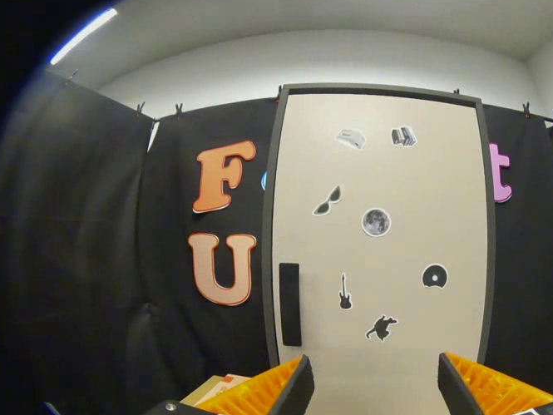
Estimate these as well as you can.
| the shoe cabinet at 377,269 vs the surface at 479,82 nearer camera | The shoe cabinet at 377,269. |
| viewer distance to the surface at 214,225 | 1020 millimetres. |
| range to the dark vertical handle at 289,303 | 373 millimetres. |
